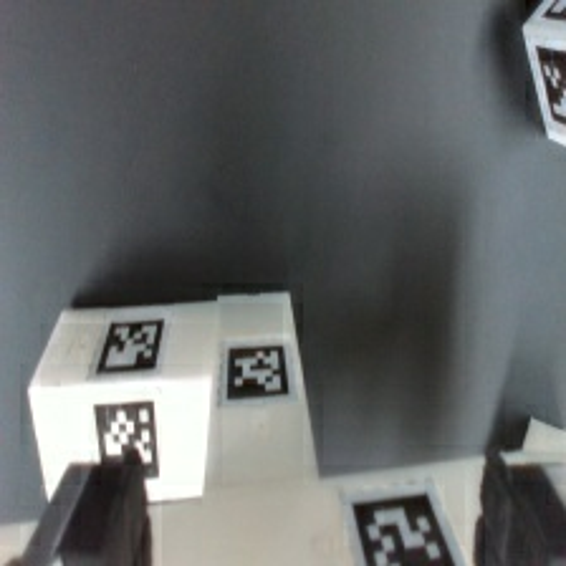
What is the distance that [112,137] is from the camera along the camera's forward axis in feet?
0.494

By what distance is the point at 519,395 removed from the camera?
19.5 centimetres

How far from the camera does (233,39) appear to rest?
0.148 m

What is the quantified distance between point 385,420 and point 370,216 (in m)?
0.058

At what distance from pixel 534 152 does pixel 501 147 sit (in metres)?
0.015

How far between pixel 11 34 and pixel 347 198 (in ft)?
0.420

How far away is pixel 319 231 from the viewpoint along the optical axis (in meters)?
0.167

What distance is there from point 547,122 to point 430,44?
53 millimetres

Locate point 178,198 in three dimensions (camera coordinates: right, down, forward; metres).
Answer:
(-0.043, -0.018, 0.158)

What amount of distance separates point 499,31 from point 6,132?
0.189 m

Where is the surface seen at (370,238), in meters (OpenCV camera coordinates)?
(0.036, -0.010, 0.170)

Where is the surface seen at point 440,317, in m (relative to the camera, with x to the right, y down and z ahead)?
(0.070, 0.010, 0.182)

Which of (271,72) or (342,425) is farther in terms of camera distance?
(342,425)

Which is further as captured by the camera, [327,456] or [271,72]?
[327,456]

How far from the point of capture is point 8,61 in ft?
0.465

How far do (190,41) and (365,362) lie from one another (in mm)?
106

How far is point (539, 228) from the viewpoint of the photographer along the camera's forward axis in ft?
0.584

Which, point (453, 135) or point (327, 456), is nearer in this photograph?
point (453, 135)

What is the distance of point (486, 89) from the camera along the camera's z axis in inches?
6.39

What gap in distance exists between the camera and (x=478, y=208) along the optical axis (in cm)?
17.3

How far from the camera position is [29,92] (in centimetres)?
14.4
